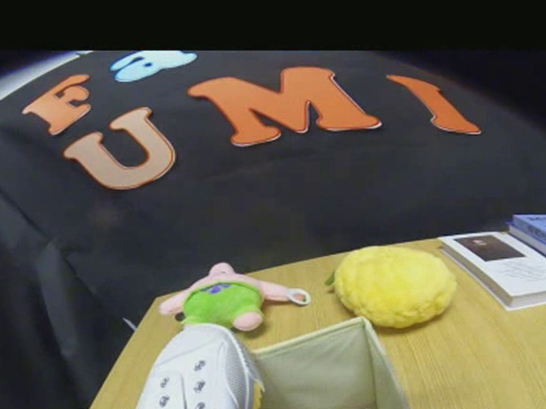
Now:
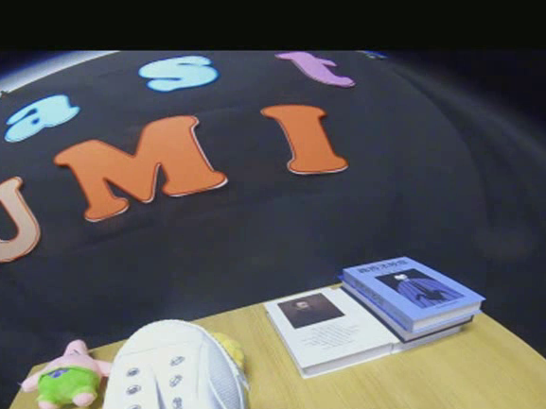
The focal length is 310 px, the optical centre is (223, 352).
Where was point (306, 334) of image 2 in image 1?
[500, 267]
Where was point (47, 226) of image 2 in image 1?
[184, 151]
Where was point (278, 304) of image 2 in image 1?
[455, 240]
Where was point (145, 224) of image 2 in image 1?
[299, 153]
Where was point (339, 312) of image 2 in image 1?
[518, 252]
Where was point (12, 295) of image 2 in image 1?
[137, 219]
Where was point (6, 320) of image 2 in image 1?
[126, 248]
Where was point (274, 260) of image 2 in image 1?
[433, 197]
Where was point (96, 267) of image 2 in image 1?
[242, 188]
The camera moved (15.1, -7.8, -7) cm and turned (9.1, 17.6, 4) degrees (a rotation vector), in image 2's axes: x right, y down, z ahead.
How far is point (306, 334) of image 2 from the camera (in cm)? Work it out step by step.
Same point in image 1: (500, 267)
Lens distortion: too large to triangulate
Depth ≈ 55.0 cm
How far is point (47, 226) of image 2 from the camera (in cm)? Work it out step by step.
Same point in image 1: (184, 151)
Lens distortion: too large to triangulate
Depth ≈ 66.2 cm
